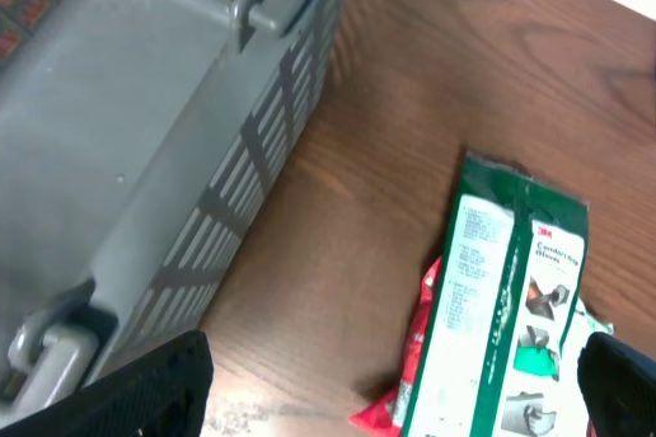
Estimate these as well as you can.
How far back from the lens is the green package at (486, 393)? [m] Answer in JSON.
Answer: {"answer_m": 0.331}
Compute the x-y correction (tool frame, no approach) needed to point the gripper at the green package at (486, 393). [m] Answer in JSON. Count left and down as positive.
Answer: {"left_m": -0.077, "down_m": 0.207}
